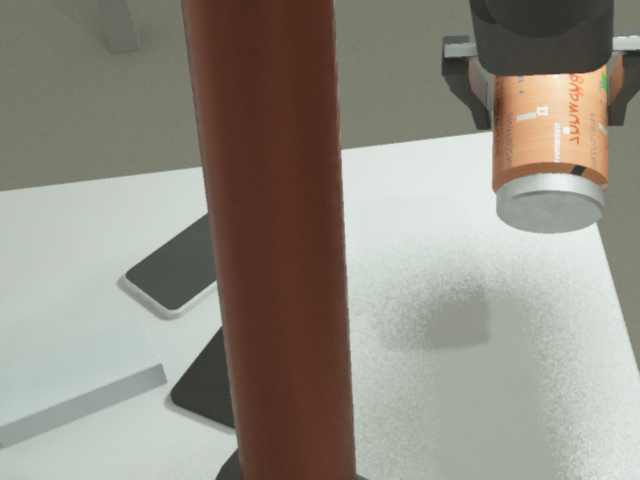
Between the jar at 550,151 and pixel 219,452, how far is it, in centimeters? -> Close to 32.9 centimetres.
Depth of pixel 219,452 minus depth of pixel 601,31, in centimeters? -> by 21.4 centimetres
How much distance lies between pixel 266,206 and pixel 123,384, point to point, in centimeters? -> Looks like 44.2 centimetres.
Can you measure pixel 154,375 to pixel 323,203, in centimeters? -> 43.8 centimetres
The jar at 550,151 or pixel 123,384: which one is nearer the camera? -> The jar at 550,151 is closer.
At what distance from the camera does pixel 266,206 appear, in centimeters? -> About 61.3 centimetres from the camera.
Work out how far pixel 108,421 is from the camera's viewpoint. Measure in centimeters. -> Roughly 101.7 centimetres from the viewpoint.
